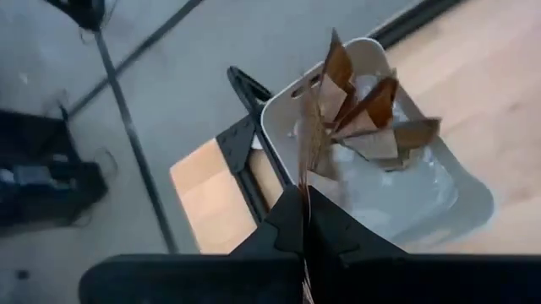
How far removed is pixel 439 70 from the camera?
298mm

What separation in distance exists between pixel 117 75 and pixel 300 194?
1995 mm

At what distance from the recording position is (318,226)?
74 mm

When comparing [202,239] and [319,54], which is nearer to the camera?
[202,239]

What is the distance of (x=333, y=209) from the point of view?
0.270 ft

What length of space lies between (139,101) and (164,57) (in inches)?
11.92

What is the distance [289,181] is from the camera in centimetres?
28.5

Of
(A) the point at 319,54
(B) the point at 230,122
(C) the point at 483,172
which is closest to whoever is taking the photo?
(C) the point at 483,172

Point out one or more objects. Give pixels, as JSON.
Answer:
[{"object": "brown sachet", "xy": [305, 152]}]

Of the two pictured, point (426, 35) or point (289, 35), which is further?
point (289, 35)

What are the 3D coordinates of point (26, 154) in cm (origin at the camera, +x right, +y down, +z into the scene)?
(-143.0, 0.0, 157.4)

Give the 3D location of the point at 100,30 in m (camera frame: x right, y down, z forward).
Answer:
(-1.166, -0.840, 1.831)

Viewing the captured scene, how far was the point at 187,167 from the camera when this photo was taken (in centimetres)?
42.6

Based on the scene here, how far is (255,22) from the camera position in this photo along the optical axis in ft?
4.435

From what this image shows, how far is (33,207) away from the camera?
142.3 cm

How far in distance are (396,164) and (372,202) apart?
0.160 feet

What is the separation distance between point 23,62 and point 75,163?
49.63 inches

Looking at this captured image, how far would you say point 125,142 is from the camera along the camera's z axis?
1.667m
